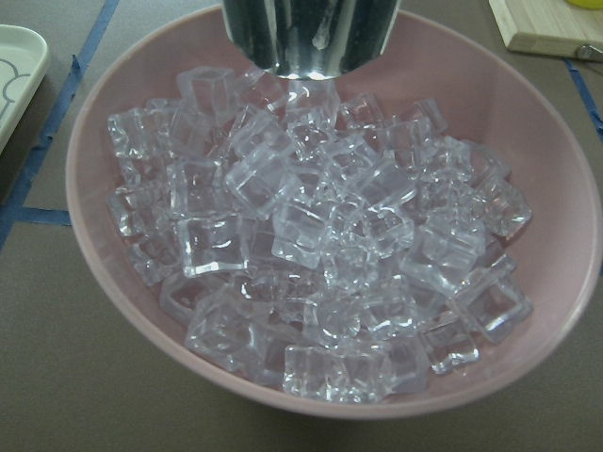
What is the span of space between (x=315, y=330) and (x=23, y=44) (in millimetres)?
301

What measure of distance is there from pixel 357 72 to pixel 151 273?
0.519 ft

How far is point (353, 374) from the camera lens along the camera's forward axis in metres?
0.155

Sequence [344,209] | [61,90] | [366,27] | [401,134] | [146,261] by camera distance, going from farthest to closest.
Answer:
[61,90]
[401,134]
[344,209]
[146,261]
[366,27]

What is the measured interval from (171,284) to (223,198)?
0.144 feet

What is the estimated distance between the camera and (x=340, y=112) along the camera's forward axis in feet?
0.787

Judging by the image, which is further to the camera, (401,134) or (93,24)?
(93,24)

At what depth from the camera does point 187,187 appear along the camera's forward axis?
0.191 metres

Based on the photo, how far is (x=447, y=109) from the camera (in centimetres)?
23.6

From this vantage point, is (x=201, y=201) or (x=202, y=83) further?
(x=202, y=83)

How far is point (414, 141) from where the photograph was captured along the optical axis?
225 mm

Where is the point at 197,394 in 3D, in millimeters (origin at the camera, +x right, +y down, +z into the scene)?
(-49, 78, 206)

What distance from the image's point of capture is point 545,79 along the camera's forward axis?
0.369 m

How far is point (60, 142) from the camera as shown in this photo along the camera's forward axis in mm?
277

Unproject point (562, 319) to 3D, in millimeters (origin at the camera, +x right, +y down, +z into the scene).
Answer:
(85, 30, 143)

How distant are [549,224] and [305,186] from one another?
0.352 ft

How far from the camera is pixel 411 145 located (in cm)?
22.4

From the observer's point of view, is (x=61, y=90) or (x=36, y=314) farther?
(x=61, y=90)

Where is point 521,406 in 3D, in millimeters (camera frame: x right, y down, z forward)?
(110, 90, 220)

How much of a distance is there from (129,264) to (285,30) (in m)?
0.098

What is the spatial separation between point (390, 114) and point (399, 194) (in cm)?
6.5

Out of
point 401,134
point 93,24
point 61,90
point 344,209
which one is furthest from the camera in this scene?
point 93,24

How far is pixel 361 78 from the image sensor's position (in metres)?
0.248
